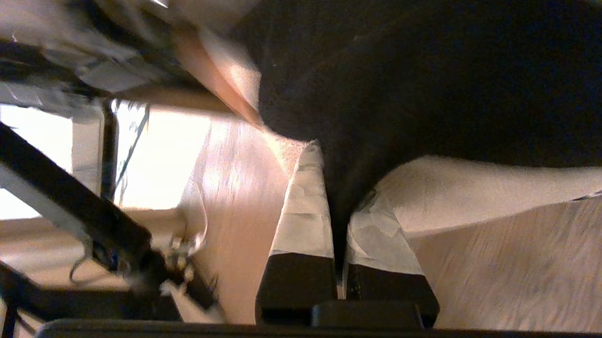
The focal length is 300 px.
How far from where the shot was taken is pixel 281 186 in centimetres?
101.8

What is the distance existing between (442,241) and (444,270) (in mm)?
54

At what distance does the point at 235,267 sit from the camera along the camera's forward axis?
1277mm

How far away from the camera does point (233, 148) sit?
1.295 meters

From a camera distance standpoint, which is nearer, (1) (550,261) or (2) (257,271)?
(1) (550,261)

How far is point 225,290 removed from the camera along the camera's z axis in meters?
1.340

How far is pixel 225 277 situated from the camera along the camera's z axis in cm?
134.6

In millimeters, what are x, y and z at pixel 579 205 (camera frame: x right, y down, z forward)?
(399, 52, 436)

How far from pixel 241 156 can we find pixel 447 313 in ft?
3.002

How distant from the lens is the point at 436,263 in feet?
1.959

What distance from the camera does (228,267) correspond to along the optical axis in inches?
52.10

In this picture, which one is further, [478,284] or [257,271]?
[257,271]

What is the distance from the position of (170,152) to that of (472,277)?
1.735 meters

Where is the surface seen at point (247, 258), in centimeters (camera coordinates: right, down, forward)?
(-22.3, 35.0, 119.8)

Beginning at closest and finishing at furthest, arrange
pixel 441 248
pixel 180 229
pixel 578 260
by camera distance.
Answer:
pixel 578 260, pixel 441 248, pixel 180 229

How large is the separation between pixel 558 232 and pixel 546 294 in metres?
0.100

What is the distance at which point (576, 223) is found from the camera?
1.440 feet

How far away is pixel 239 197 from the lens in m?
1.247

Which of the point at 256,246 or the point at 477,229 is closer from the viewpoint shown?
the point at 477,229

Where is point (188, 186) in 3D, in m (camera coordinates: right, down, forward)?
(-0.645, 0.090, 1.695)

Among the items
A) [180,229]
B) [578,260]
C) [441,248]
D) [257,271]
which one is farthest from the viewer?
[180,229]

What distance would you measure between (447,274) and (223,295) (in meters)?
1.061

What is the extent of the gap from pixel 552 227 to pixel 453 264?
17.4 centimetres
